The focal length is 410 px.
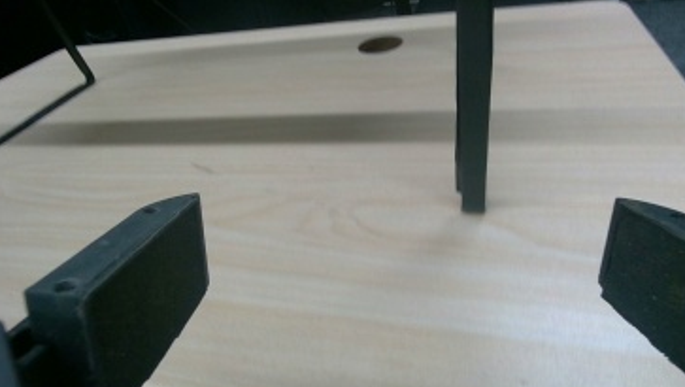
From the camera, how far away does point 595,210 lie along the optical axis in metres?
0.30

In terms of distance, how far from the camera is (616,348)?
0.731 feet

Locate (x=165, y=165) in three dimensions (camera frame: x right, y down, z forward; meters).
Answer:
(-0.194, -0.031, 0.459)

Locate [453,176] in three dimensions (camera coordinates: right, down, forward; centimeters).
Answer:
(9.8, -1.5, 35.5)

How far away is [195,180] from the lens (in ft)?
1.40

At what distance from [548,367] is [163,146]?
0.45m

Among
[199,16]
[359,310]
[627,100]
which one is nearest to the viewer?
[359,310]

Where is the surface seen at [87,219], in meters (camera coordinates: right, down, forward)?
(-0.240, 0.025, 0.399)

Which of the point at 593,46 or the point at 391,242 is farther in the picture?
the point at 593,46

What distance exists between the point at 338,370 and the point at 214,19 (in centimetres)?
184.0

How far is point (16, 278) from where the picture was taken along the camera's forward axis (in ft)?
1.13

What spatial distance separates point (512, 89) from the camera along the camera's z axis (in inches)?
17.74

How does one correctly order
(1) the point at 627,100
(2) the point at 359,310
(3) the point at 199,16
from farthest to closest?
(3) the point at 199,16
(1) the point at 627,100
(2) the point at 359,310

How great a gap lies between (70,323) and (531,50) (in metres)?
0.58

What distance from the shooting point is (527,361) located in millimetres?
227

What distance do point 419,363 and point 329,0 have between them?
2.45 meters

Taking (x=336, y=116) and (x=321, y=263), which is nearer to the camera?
(x=321, y=263)

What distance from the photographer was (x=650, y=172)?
1.038 ft

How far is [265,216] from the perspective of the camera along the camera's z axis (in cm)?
35.4

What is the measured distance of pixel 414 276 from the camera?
28.5 cm

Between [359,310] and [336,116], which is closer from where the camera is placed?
[359,310]

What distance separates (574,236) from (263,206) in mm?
249

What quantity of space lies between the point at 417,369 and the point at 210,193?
0.842 ft
